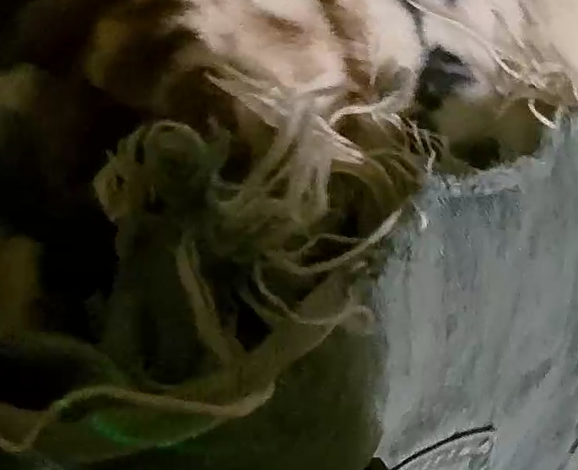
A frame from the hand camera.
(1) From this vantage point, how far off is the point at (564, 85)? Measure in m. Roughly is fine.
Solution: It's 0.26 m away.
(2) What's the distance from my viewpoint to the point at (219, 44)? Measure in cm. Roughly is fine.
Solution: 16 cm or so.
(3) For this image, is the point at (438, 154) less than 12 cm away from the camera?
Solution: No.
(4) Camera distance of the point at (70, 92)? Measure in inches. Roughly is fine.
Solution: About 5 in from the camera.
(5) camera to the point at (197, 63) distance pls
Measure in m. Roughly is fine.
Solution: 0.15 m from the camera.
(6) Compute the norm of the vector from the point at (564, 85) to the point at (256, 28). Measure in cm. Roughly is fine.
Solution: Straight line: 20 cm.
